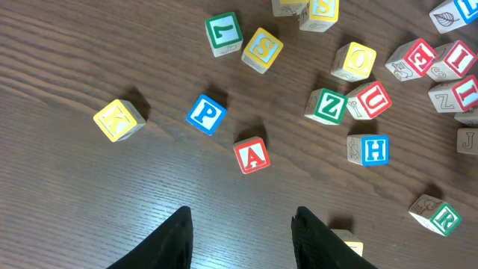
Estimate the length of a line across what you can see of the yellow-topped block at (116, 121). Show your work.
Real size ≈ 3.6 cm
Opposite edges: (104, 132), (134, 108)
Size in the image = √((134 − 104)² + (132 − 108)²) = 38 px
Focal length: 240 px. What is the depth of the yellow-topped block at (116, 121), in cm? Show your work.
Depth = focal length × real size ÷ size in the image = 240 × 3.6 ÷ 38 = 22.7 cm
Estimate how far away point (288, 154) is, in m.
0.276
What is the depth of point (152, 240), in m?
0.068
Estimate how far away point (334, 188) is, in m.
0.284
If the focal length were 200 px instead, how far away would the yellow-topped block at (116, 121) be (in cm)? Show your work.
Depth = focal length × real size ÷ size in the image = 200 × 3.6 ÷ 38 = 18.9 cm
